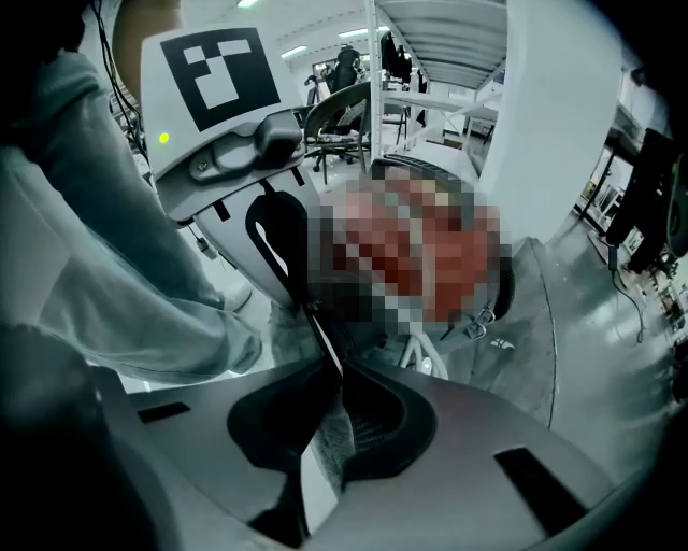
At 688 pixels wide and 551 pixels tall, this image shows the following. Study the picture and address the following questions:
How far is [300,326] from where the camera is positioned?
0.431 feet

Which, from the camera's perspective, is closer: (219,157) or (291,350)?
(219,157)

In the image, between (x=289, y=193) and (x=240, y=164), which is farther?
(x=289, y=193)

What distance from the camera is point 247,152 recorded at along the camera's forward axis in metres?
0.08

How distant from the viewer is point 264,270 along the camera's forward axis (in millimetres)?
114

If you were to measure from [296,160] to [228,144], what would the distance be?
5.3cm

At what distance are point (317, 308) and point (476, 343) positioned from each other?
23.93 inches

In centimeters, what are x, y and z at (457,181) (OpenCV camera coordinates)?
(11.4, -9.4, 12.7)

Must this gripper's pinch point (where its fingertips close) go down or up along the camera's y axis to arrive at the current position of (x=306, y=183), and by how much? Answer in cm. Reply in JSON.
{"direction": "up", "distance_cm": 13.2}

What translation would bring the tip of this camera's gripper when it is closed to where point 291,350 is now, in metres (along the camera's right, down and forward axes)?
(-0.036, 0.009, 0.021)

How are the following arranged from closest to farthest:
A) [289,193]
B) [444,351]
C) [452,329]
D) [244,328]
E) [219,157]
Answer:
[219,157], [289,193], [452,329], [444,351], [244,328]

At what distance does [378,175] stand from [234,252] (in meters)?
0.19

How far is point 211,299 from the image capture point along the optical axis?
1.729 ft

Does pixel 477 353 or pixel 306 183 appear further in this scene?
pixel 477 353

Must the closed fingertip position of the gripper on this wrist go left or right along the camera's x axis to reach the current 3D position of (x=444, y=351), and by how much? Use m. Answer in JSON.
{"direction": "right", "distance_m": 0.148}

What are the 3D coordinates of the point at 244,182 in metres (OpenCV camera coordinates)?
(-0.065, -0.063, 0.090)

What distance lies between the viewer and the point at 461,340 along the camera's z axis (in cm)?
18.4

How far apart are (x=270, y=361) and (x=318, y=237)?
457mm

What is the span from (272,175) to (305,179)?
0.03 m

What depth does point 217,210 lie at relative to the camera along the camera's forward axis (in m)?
0.09

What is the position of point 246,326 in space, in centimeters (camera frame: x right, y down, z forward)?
(-28.2, 14.7, 42.8)

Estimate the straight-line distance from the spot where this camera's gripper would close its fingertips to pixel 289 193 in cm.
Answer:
12.4

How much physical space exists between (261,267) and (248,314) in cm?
62.1

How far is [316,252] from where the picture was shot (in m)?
0.14

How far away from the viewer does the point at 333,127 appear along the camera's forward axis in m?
0.69

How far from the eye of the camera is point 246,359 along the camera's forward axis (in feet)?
1.25

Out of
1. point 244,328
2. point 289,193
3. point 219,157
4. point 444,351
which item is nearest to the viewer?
point 219,157
